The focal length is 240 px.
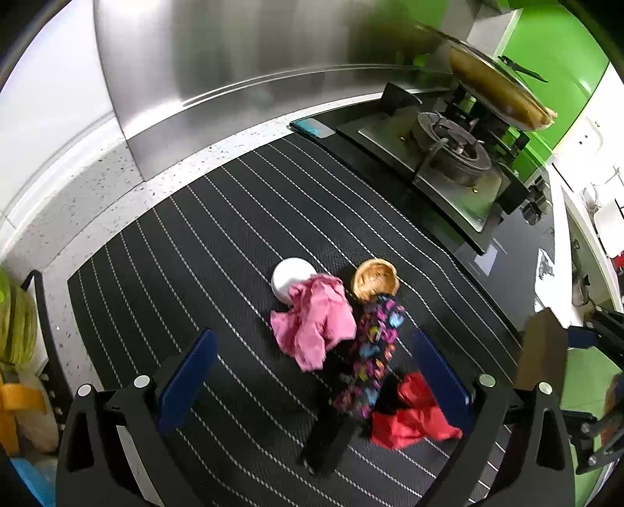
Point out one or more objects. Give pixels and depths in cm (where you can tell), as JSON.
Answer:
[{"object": "crumpled red wrapper", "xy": [413, 417], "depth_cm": 10.8}, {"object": "crumpled pink wrapper", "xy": [316, 324], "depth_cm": 12.3}, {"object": "white cup", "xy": [291, 279]}, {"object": "pan", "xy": [499, 90]}, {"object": "small tan paper cup", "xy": [376, 279], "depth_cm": 17.0}, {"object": "long colourful patterned snack wrapper", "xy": [374, 359], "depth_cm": 12.9}]

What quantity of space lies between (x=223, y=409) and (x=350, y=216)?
18.4cm

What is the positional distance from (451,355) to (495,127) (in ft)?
2.165

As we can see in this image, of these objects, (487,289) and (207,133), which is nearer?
(487,289)

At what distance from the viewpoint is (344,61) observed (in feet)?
0.870

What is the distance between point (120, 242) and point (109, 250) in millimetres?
14

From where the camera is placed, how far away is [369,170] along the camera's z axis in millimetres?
238

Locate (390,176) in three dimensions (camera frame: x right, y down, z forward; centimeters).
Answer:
(8.3, -9.5, 23.9)

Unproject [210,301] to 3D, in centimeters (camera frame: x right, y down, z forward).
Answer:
(-7.4, 2.7, 15.9)

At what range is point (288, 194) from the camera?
212 mm

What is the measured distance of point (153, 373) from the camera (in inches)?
4.98

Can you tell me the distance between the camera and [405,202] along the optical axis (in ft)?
0.745

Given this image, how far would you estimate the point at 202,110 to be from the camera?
0.189 metres

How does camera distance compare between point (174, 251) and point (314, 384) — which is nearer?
point (314, 384)

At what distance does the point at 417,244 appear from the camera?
20.8 cm

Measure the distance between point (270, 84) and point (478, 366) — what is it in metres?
0.366

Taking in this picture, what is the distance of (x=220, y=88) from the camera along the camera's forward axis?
0.620ft

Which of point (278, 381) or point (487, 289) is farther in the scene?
point (487, 289)
